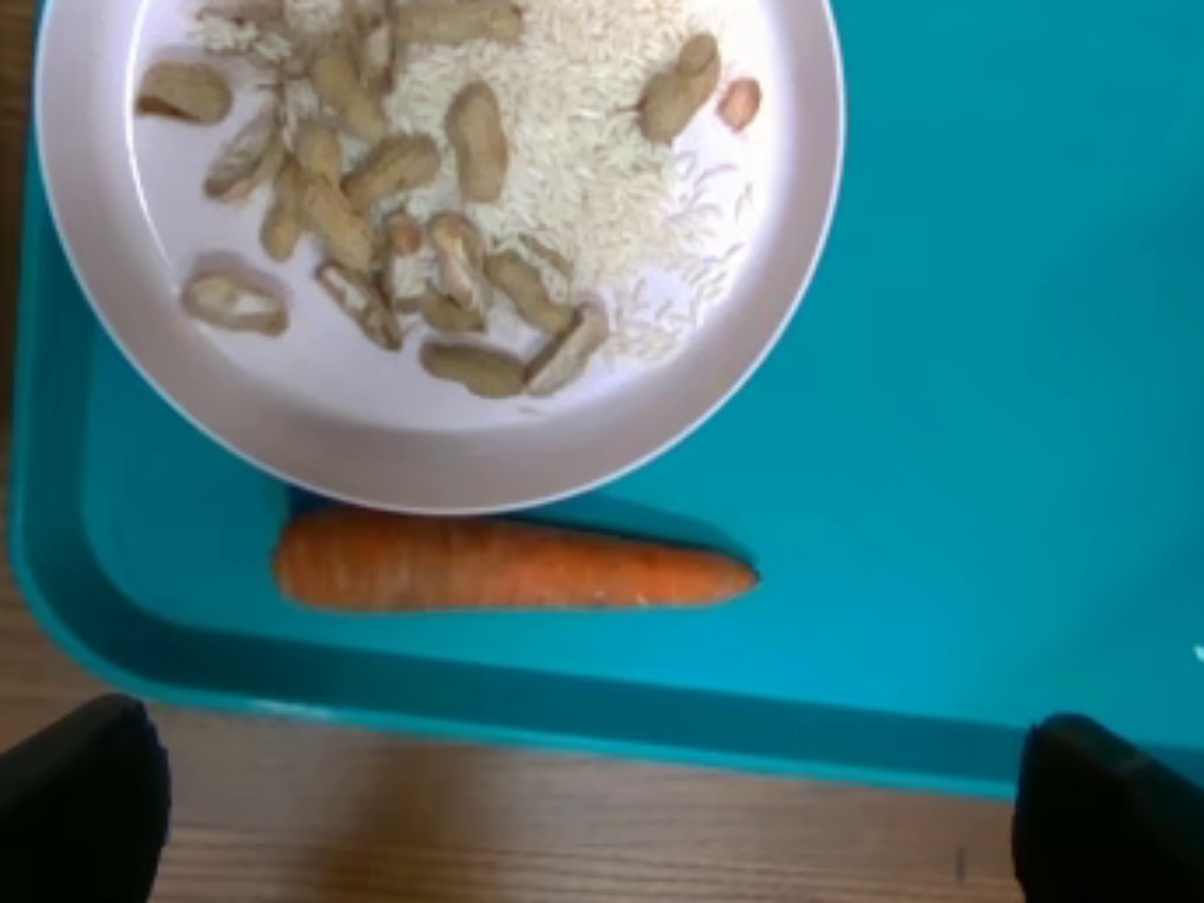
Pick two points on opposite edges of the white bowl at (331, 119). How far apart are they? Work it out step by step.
Real span: about 18.5 cm
Edges: (36, 119), (841, 119)
Span in the image = 841 - 36 = 805 px
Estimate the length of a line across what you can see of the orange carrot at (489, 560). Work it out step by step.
Real span: about 12.1 cm
Edges: (274, 560), (729, 560)
Span in the image = 729 - 274 = 455 px
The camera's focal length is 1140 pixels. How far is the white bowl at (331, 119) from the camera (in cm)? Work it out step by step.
Depth = focal length * real span / span in the image = 1140 * 18.5 / 805 = 26.2 cm
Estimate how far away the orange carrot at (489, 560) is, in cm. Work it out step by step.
Depth = focal length * real span / span in the image = 1140 * 12.1 / 455 = 30.3 cm
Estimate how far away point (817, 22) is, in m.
0.265
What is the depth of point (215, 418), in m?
0.279
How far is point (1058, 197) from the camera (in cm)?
30.3
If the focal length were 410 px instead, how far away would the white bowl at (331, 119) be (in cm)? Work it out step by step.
Depth = focal length * real span / span in the image = 410 * 18.5 / 805 = 9.4 cm
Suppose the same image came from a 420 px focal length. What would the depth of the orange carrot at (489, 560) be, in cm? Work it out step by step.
Depth = focal length * real span / span in the image = 420 * 12.1 / 455 = 11.2 cm
